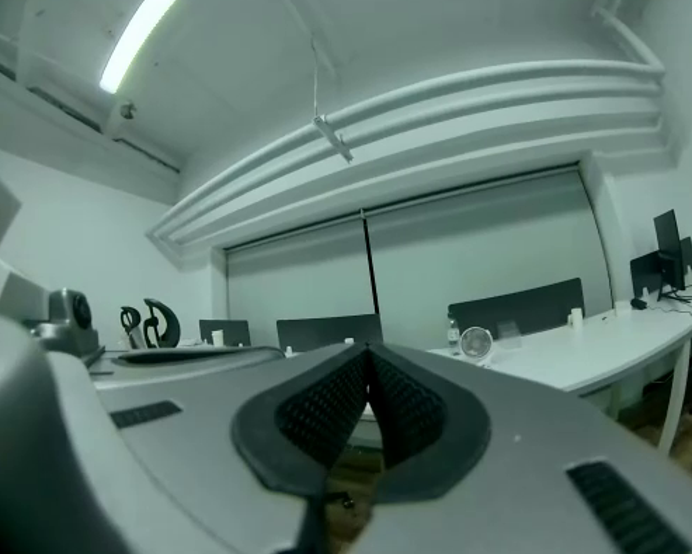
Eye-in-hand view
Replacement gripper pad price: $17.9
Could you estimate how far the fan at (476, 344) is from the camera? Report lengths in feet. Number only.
2.6
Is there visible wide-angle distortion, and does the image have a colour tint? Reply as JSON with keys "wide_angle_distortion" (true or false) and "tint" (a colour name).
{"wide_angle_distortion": true, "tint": "green"}
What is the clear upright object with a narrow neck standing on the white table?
A plastic bottle
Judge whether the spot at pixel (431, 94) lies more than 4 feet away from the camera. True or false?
false
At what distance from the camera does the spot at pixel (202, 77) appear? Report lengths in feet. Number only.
4.7
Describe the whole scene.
This is a wide-angle view of a white office-like room, with a grey gripper with black textured fingers filling the foreground. Beyond it are white tables with dark monitors and small items, in front of large windows with the blinds down. White pipes run along the wall above the windows, and a bright light is on the ceiling.
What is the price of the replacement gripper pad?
$17.9
